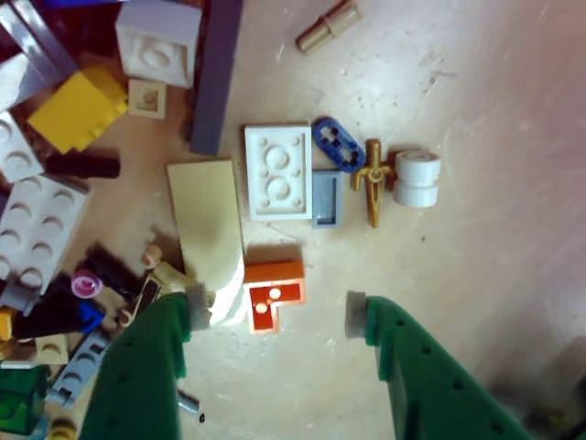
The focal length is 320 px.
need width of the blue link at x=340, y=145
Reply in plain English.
The physical width of the blue link at x=340, y=145 comes out to 1.4 cm.
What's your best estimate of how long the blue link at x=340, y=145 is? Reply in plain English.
Measured along its longest side, the blue link at x=340, y=145 is about 3.1 cm.
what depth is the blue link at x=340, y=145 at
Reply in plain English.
The camera is separated from the blue link at x=340, y=145 by 15.2 cm.
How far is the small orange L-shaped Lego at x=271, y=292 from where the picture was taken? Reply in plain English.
The camera is separated from the small orange L-shaped Lego at x=271, y=292 by 16.5 cm.
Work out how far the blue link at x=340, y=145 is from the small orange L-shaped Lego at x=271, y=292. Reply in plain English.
The small orange L-shaped Lego at x=271, y=292 lies at a distance from the blue link at x=340, y=145 of about 8.2 cm.
